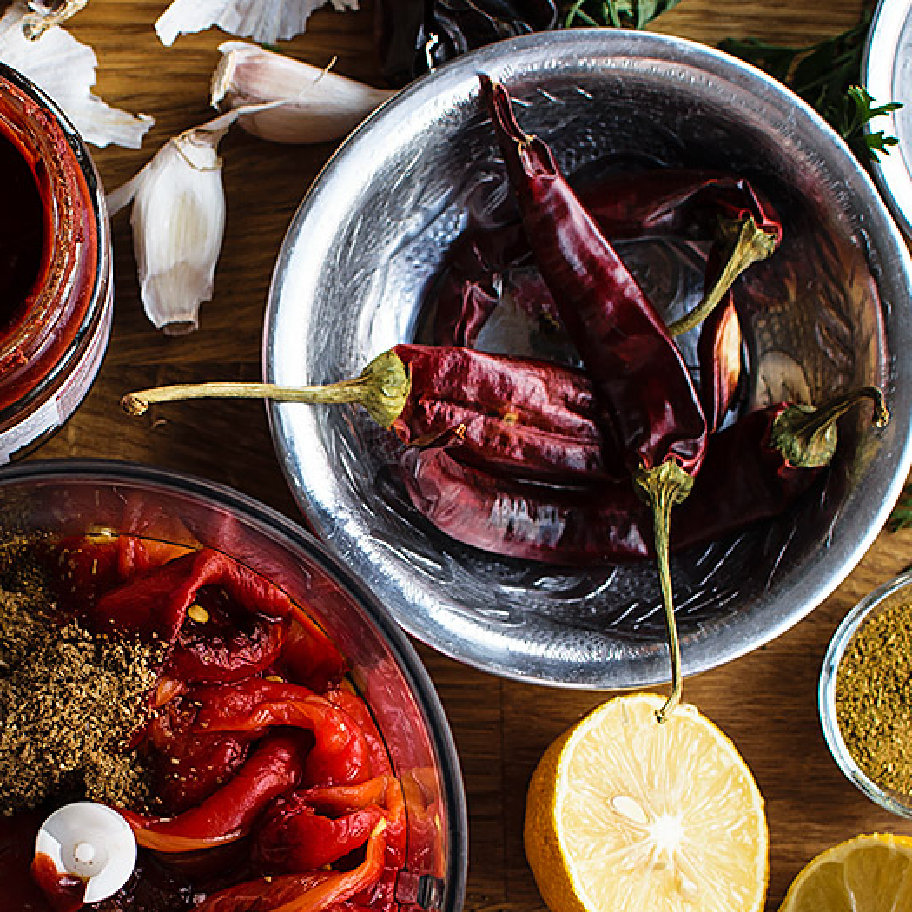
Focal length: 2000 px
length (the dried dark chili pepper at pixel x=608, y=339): 5.1 inches.
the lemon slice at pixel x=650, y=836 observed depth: 16.2 inches.
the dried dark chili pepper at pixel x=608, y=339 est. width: 0.7 inches.
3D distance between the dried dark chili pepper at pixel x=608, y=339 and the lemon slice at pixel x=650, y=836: 4.0 inches.
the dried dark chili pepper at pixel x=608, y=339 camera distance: 16.2 inches.
